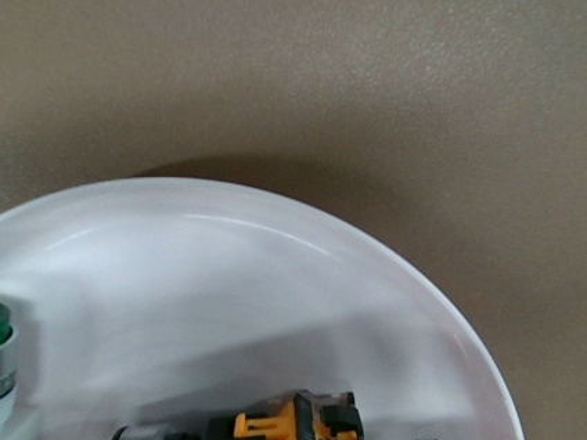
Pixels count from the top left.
The range from the camera to the spot at [450, 331] is 137 mm.
The depth of the spot at [388, 298] is 139 mm.
The spot at [220, 401] sits 153 mm from the camera.
The distance from the spot at [388, 298] to the spot at [548, 260] is 45 mm.
Taking depth into account, the spot at [281, 379] and the spot at [152, 370] are 37 mm apart.
The depth of the spot at [377, 163] is 141 mm.
The distance between the lens and the spot at [548, 260] is 144 mm.
The spot at [152, 370] is at a depth of 152 mm.
